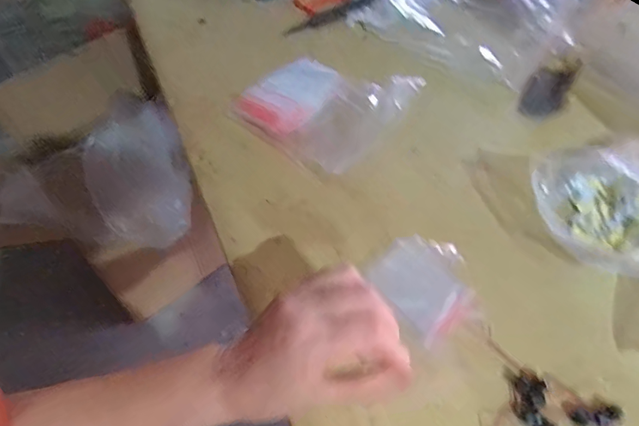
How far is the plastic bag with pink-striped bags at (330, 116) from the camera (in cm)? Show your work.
Opposite edges: (266, 75), (369, 151)
True size ≈ 14.2 cm
Size in pixels = √((369 - 266)² + (151 - 75)²) = 128 px
Focal length ≈ 430 px
Depth = focal length × true size / size in pixels = 430 × 14.2 / 128 = 47.7 cm
